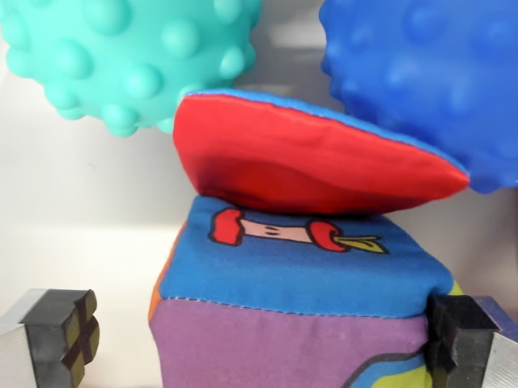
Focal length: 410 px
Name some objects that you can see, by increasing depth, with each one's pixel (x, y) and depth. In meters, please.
blue bumpy ball: [443, 74], 0.079 m
turquoise bumpy ball: [129, 65], 0.092 m

